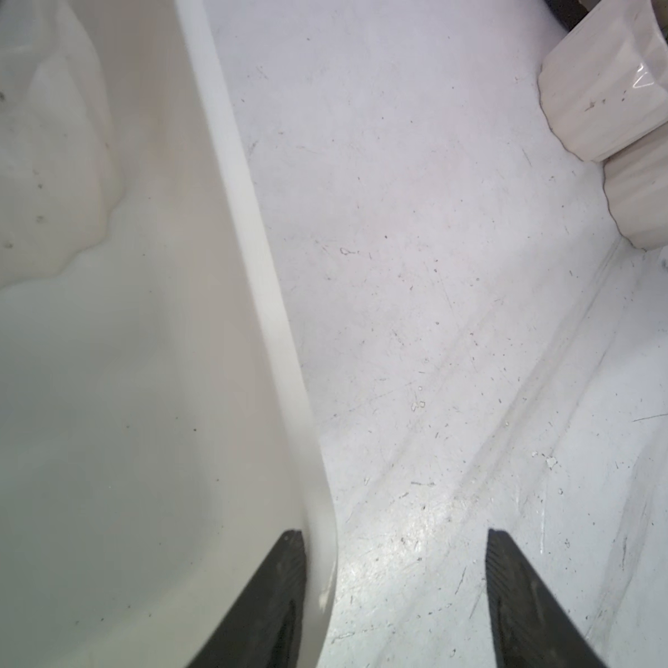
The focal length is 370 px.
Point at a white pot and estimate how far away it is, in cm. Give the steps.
Location: (613, 82)
Endpoints: (574, 29), (648, 131)
Span in the image = sqrt((648 - 574)^2 + (131 - 29)^2) = 126 px
Actual span ≈ 8.8 cm
Distance = focal length * actual span / span in the image = 370 * 8.8 / 126 = 25.8 cm
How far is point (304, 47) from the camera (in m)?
0.193
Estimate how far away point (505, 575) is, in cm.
7.8
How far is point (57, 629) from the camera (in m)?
0.121
